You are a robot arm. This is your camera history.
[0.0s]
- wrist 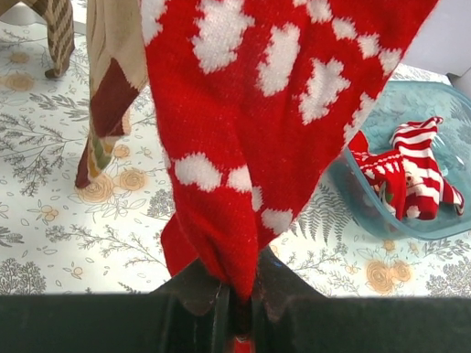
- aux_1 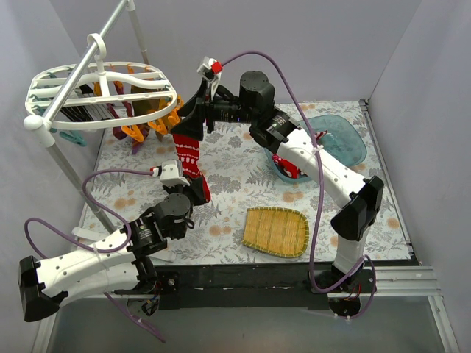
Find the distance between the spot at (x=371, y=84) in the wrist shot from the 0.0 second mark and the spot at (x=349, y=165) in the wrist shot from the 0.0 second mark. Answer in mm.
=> 369 mm
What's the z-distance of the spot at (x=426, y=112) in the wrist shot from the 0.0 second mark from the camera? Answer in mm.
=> 667 mm
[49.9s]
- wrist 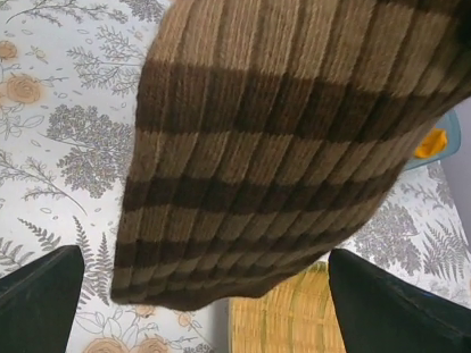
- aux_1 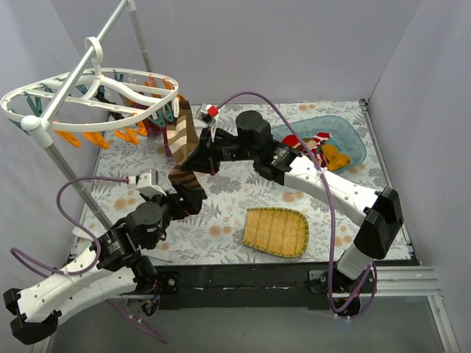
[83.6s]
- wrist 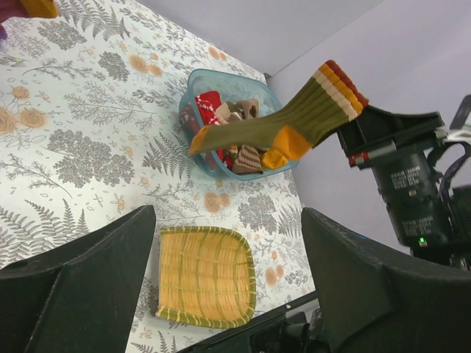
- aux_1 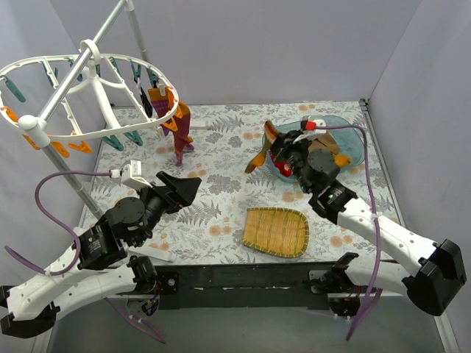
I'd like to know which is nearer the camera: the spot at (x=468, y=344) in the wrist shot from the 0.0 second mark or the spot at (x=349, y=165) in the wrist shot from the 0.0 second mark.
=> the spot at (x=468, y=344) in the wrist shot from the 0.0 second mark
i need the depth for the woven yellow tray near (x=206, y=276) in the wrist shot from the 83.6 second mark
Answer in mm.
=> 505 mm
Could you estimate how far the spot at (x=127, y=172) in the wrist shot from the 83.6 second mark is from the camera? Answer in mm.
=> 469 mm
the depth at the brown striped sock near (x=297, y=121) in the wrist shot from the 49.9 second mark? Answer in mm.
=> 79 mm
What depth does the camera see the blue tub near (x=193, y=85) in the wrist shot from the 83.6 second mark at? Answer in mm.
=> 558 mm
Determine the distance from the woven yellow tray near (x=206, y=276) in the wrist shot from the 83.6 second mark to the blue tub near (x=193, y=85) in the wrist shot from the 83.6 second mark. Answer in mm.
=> 358 mm
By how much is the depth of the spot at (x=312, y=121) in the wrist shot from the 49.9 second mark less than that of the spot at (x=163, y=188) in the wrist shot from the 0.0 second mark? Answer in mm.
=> 336 mm
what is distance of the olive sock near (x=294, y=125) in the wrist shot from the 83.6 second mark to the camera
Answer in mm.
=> 344 mm
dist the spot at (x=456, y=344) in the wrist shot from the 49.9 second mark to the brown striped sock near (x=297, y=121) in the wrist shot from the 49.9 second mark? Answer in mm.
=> 45 mm
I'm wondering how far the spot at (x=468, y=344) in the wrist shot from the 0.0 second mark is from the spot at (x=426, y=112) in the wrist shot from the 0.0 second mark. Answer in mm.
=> 735 mm
